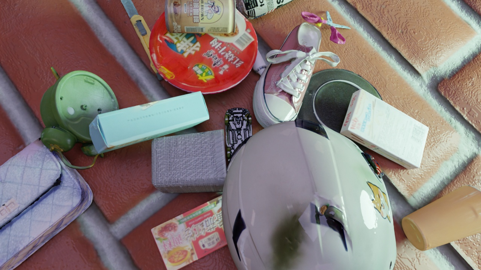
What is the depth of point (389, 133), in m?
0.60
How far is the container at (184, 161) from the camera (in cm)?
55.9
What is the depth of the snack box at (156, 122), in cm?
54.8
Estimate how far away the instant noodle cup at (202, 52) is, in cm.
63.5
